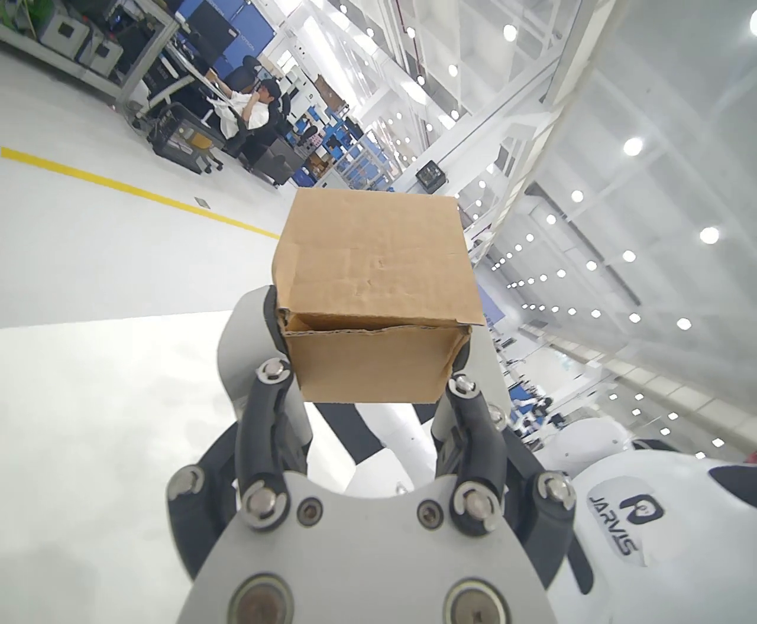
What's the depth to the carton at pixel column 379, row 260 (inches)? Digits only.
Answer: 4
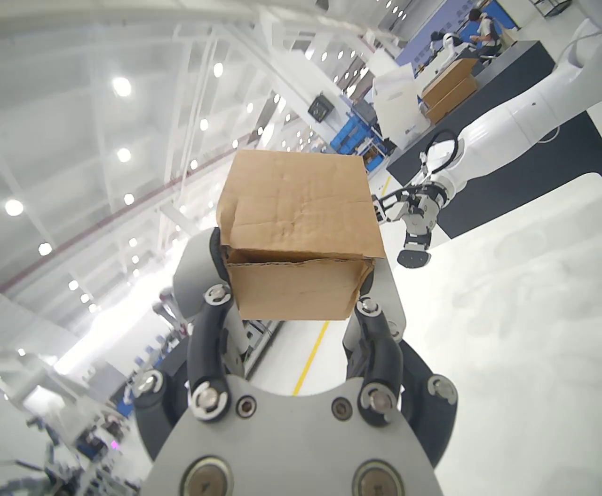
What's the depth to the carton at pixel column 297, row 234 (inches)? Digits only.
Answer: 4
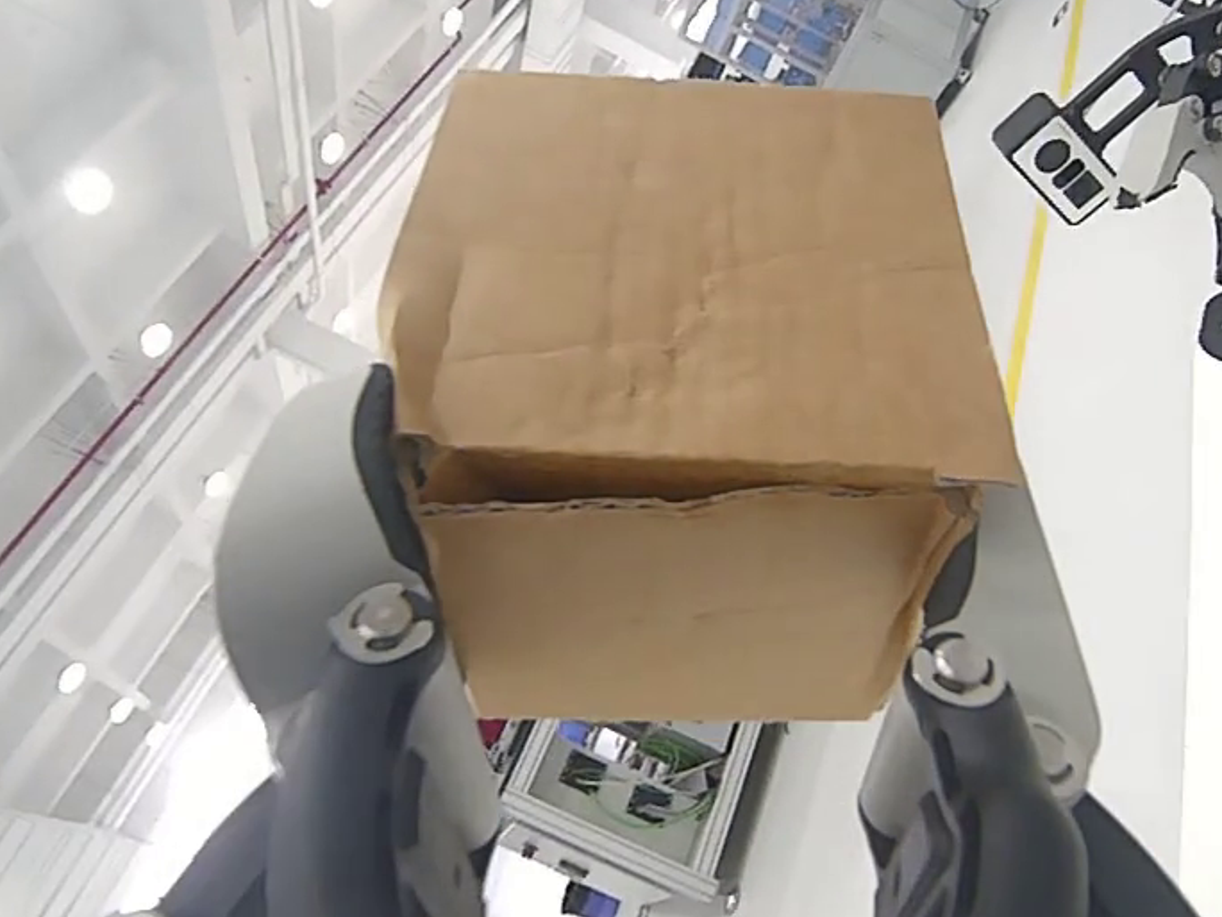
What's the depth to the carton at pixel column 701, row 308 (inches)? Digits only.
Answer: 4
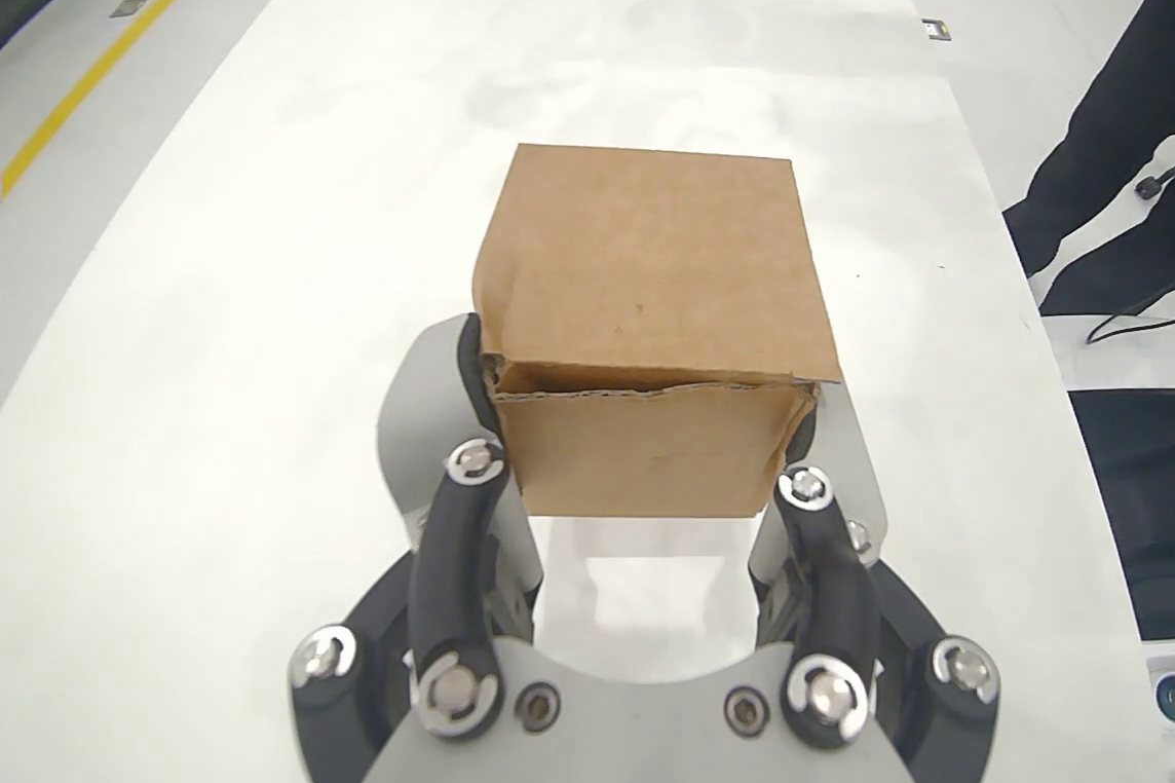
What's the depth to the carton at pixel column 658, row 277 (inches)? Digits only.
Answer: 4
